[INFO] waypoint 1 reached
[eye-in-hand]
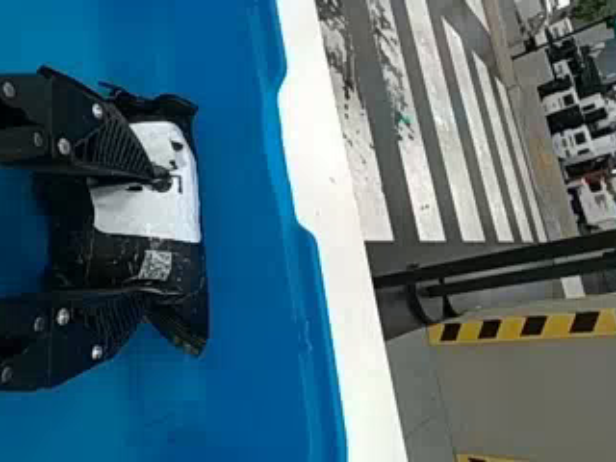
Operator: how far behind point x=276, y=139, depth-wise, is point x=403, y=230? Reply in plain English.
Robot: Something like 1946 mm.
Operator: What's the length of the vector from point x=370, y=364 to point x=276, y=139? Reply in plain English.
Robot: They're about 201 mm apart.
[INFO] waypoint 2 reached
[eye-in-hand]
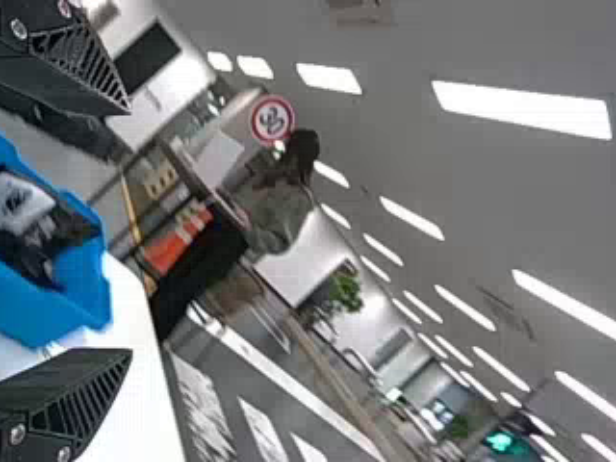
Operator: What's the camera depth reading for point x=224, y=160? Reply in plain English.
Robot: 1878 mm.
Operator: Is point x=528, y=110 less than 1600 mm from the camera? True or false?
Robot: false
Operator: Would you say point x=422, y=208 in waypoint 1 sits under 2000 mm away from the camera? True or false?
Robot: false
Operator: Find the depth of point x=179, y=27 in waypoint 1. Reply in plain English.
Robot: Roughly 242 mm.
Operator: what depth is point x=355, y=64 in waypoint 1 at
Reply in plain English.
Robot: I'd say 2179 mm.
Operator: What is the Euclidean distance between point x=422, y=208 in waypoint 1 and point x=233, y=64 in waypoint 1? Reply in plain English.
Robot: Roughly 2269 mm.
